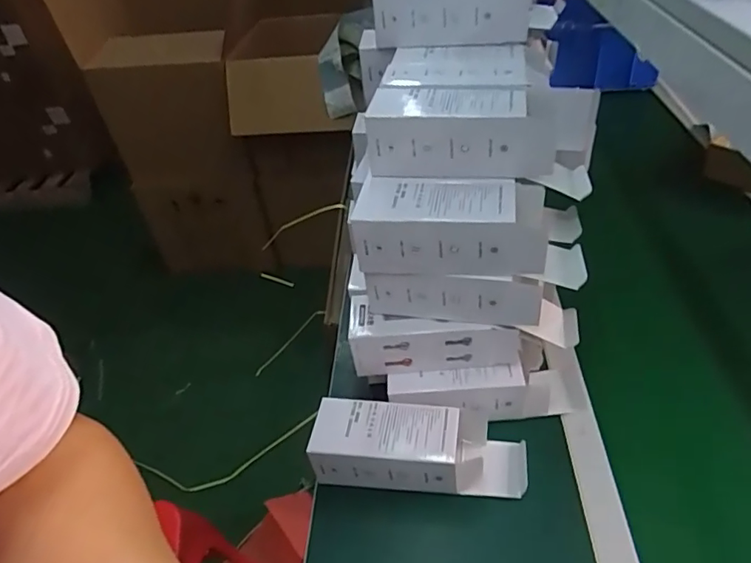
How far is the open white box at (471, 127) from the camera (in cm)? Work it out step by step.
Opposite edges: (366, 132), (556, 132)
Physical span ≈ 20.6 cm
Span in pixels = 556 - 366 = 190 px
Focal length ≈ 530 px
Depth = focal length × physical span / span in pixels = 530 × 20.6 / 190 = 57.5 cm
